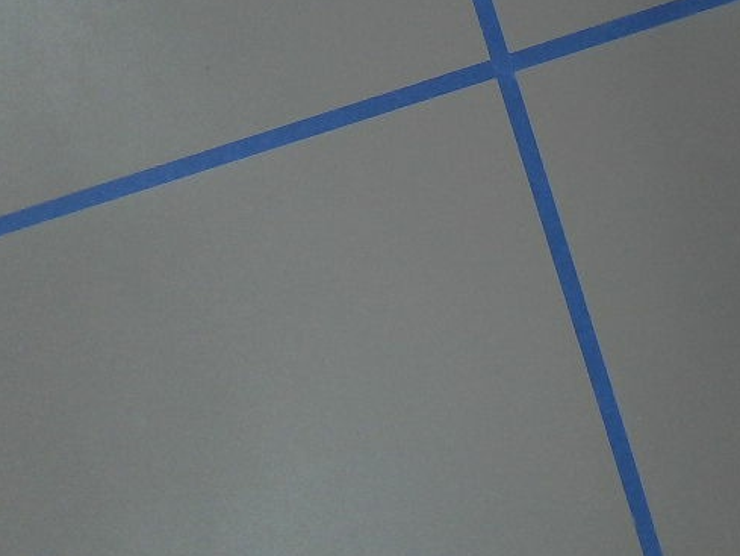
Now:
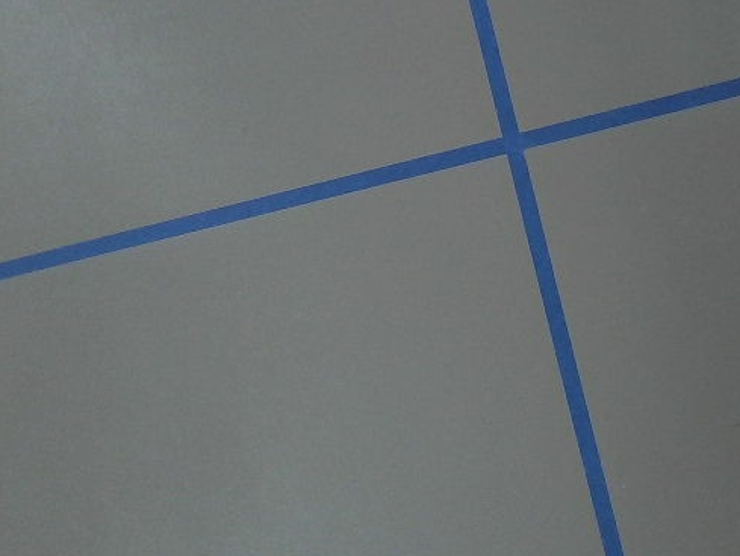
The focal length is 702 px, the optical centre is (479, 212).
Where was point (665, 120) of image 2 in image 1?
[664, 30]
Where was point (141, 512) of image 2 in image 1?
[135, 484]
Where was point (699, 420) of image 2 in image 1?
[714, 344]
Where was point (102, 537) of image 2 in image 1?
[96, 512]
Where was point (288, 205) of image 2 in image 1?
[262, 148]
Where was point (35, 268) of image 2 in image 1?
out of view
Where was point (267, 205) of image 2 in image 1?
[239, 150]
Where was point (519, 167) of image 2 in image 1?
[511, 90]
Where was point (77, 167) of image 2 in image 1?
[25, 122]
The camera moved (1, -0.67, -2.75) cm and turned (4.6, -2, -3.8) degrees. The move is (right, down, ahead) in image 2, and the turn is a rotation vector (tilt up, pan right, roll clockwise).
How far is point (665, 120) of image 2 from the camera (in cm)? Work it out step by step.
In image 1: (664, 30)
Lens distortion: small
With the camera's turn undone = (664, 30) rotated by (-4.6, 2, 3.8) degrees = (697, 101)
Disparity in x = 697 − 665 = 32 px
Pixels from centre = 697 − 479 = 218 px
Depth = (focal length × move right − pixels from centre × move ahead) ÷ disparity = (702 × 1 − 218 × (-2.75)) ÷ 32 = (702 − (-599.5)) ÷ 32 = 1301.5 ÷ 32 = 40.7 cm
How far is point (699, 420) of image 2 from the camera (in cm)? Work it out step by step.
In image 1: (714, 344)
Lens distortion: small
With the camera's turn undone = (714, 344) rotated by (-4.6, 2, 3.8) degrees = (735, 422)
Disparity in x = 735 − 699 = 36 px
Pixels from centre = 735 − 479 = 256 px
Depth = (focal length × move right − pixels from centre × move ahead) ÷ disparity = (702 × 1 − 256 × (-2.75)) ÷ 36 = (702 − (-704)) ÷ 36 = 1406 ÷ 36 = 39.1 cm
